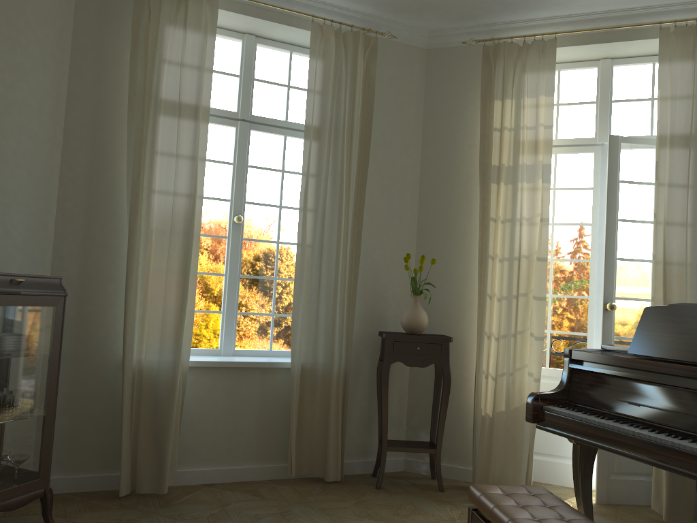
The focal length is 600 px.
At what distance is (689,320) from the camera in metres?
2.87

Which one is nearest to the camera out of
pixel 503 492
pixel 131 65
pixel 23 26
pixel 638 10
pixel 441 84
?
pixel 503 492

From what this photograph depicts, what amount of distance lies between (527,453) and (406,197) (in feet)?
7.14

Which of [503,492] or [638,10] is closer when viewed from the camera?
[503,492]

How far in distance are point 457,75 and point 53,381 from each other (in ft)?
12.2

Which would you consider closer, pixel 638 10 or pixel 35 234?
pixel 35 234

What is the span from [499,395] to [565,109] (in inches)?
93.4

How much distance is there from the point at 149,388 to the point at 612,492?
10.9 feet

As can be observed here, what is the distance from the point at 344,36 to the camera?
182 inches

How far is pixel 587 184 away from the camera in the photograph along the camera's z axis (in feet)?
15.9

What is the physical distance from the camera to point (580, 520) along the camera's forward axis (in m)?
2.33

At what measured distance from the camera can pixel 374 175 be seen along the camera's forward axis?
4856 mm

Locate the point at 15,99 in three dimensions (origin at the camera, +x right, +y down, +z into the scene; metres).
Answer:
(-2.00, -0.97, 3.63)

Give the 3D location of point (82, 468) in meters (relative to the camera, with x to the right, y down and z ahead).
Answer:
(-1.74, 1.35, 3.95)

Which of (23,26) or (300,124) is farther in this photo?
(300,124)

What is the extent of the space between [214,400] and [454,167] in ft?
8.53

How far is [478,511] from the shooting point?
268 centimetres

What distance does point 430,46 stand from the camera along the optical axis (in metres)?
5.06

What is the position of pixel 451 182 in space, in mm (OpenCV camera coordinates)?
(840, -646, 4918)

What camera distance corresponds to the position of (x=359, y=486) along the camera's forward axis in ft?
14.4

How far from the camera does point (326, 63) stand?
14.9 feet

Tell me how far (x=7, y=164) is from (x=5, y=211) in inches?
11.0

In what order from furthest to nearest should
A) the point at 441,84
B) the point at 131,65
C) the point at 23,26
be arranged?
the point at 441,84, the point at 131,65, the point at 23,26
